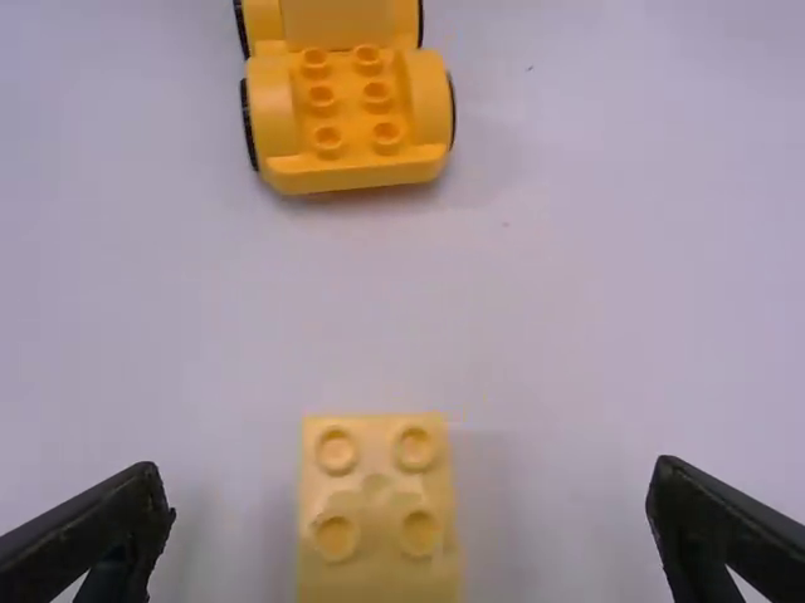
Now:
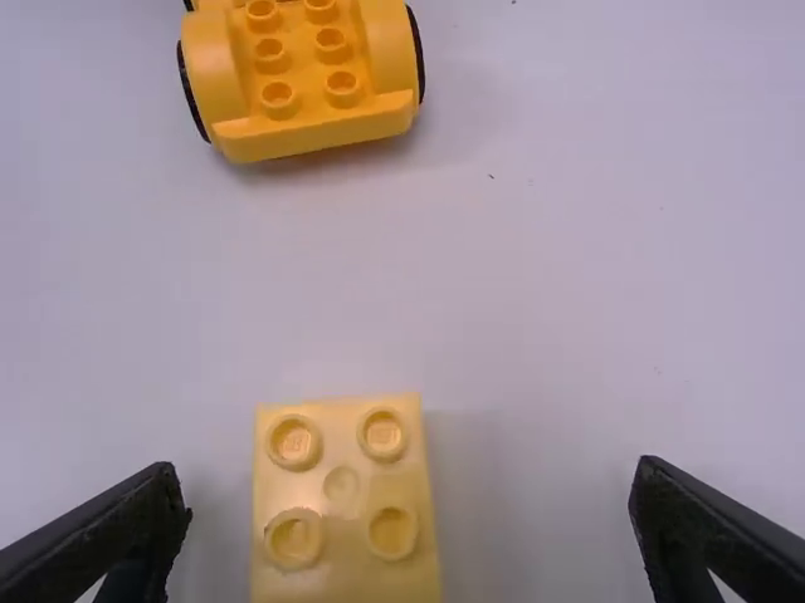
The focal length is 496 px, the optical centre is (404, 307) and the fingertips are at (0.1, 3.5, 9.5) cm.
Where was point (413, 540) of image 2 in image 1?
[439, 541]
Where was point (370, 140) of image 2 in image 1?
[405, 183]
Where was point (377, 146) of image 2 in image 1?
[410, 187]
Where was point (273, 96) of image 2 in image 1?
[324, 138]
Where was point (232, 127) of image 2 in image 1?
[284, 162]
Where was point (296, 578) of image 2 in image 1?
[338, 569]
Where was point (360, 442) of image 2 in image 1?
[393, 453]
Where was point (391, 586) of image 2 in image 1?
[420, 580]
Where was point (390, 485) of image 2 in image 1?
[419, 492]
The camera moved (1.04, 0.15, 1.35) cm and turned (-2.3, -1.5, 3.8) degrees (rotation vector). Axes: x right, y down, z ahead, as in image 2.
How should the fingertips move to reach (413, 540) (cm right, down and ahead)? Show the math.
Same point in image 1: (439, 541)
Lens distortion: small
Corrected for the turn = (439, 541) rotated by (2.3, 1.5, -3.8) degrees = (466, 514)
Parallax in x = 466 - 413 = 53 px
Pixels from centre = 466 - 404 = 62 px
Depth = (focal length × move right - pixels from centre × move ahead) / parallax = (496 × 1.04 - 62 × 1.35) / 53 = (515.84 - 83.7) / 53 = 432.14 / 53 = 8.2 cm
Right of the camera = (x - centre x) × depth / focal length = (413 - 404) × 8.2 / 496 = 0.1 cm
Down from the camera = (y - centre y) × depth / focal length = (540 - 307) × 8.2 / 496 = 3.9 cm
From the fingertips = (right, down, depth) - fingertips = (0.1, 3.9, 8.2) - (0.1, 3.5, 9.5) = (0.0, 0.4, -1.3) cm
Between the fingers? yes
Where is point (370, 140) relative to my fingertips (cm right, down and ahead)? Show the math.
Same point in image 1: (405, 183)
Lens distortion: small
Corrected for the turn = (405, 183) rotated by (2.3, 1.5, -3.8) degrees = (409, 161)
Parallax in x = 409 - 370 = 39 px
Pixels from centre = 409 - 404 = 5 px
Depth = (focal length × move right - pixels from centre × move ahead) / parallax = (496 × 1.04 - 5 × 1.35) / 39 = (515.84 - 6.75) / 39 = 509.09 / 39 = 13.1 cm
Right of the camera = (x - centre x) × depth / focal length = (370 - 404) × 13.1 / 496 = -0.9 cm
Down from the camera = (y - centre y) × depth / focal length = (140 - 307) × 13.1 / 496 = -4.4 cm
From the fingertips = (right, down, depth) - fingertips = (-0.9, -4.4, 13.1) - (0.1, 3.5, 9.5) = (-1.0, -7.9, 3.6) cm
Between the fingers? no
